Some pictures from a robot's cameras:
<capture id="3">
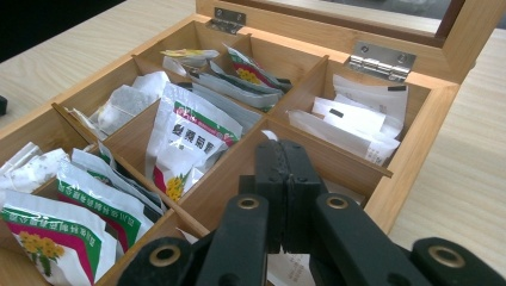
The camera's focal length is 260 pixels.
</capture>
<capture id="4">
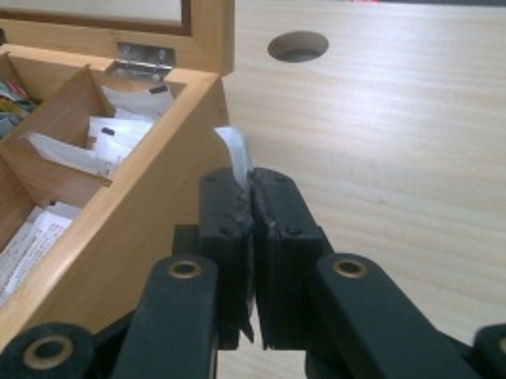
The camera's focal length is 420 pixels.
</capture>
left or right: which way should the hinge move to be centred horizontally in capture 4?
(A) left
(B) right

(B)

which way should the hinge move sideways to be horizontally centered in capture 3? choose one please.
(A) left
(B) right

(A)

